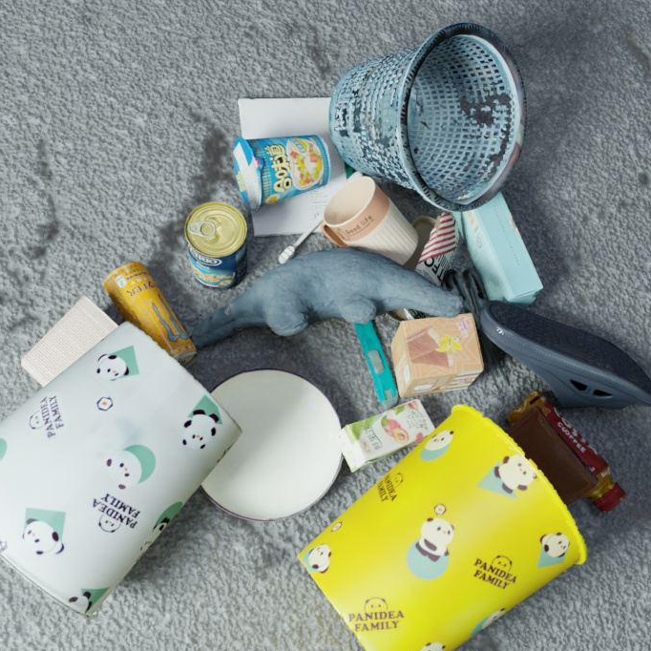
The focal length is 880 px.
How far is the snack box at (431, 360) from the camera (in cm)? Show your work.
Opposite edges: (392, 363), (481, 349)
True span parallel to the image plane: about 11.5 cm
Span in the image = sqrt((481 - 392)^2 + (363 - 349)^2) = 90 px
Depth = focal length * true span / span in the image = 880 * 11.5 / 90 = 112.4 cm
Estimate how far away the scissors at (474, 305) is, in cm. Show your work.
Opposite edges: (452, 268), (500, 366)
True span parallel to the image plane: about 14.5 cm
Span in the image = sqrt((500 - 452)^2 + (366 - 268)^2) = 109 px
Depth = focal length * true span / span in the image = 880 * 14.5 / 109 = 117.1 cm
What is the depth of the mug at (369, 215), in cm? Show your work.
Opposite edges: (335, 193), (405, 263)
True span parallel to the image plane: about 13.2 cm
Span in the image = sqrt((405 - 335)^2 + (263 - 193)^2) = 99 px
Depth = focal length * true span / span in the image = 880 * 13.2 / 99 = 117.3 cm
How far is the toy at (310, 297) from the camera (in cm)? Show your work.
Opposite edges: (191, 332), (461, 299)
True span parallel to the image plane: about 34.7 cm
Span in the image = sqrt((461 - 191)^2 + (332 - 299)^2) = 272 px
Depth = focal length * true span / span in the image = 880 * 34.7 / 272 = 112.3 cm
